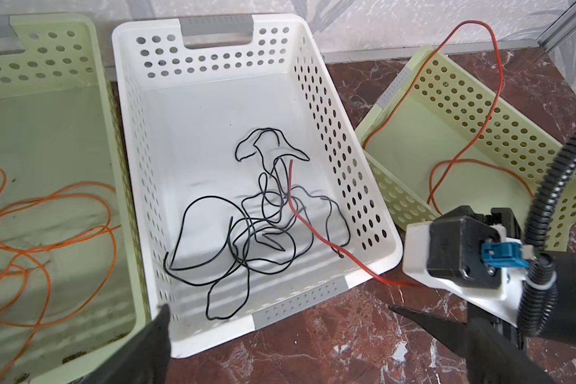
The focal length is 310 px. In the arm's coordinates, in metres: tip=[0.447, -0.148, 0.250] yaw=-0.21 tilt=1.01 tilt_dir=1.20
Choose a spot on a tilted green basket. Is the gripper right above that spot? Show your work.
Tilted green basket: at (449, 89)
Where the gripper would land: (254, 348)
Offset right in the picture ≈ 0.245 m
Offset up in the picture ≈ 0.303 m
Picture right, in the arm's axes = (cos(yaw), sin(yaw)) = (cos(-0.21), sin(-0.21)) = (0.978, -0.208)
Picture up, in the arm's axes = (-sin(yaw), cos(yaw)) = (0.208, 0.978)
Move = offset right × picture right + offset up × picture up = 0.245 × (0.978, -0.208) + 0.303 × (0.208, 0.978) = (0.303, 0.245) m
Goal = tip + move = (0.447, -0.148) + (0.303, 0.245) = (0.750, 0.097) m
Distance to move = √(0.303² + 0.245²) = 0.390 m
Lined up (within 0.02 m)? 0.390 ≥ 0.02, so no
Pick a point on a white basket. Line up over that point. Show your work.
White basket: at (214, 32)
Where the gripper would land: (254, 348)
Offset right in the picture ≈ -0.080 m
Offset up in the picture ≈ 0.292 m
Picture right, in the arm's axes = (cos(yaw), sin(yaw)) = (cos(-0.21), sin(-0.21)) = (0.978, -0.208)
Picture up, in the arm's axes = (-sin(yaw), cos(yaw)) = (0.208, 0.978)
Move = offset right × picture right + offset up × picture up = -0.080 × (0.978, -0.208) + 0.292 × (0.208, 0.978) = (-0.018, 0.302) m
Goal = tip + move = (0.447, -0.148) + (-0.018, 0.302) = (0.429, 0.154) m
Distance to move = √((-0.018)² + 0.302²) = 0.303 m
Lined up to begin with (within 0.02 m)? 0.303 ≥ 0.02, so no
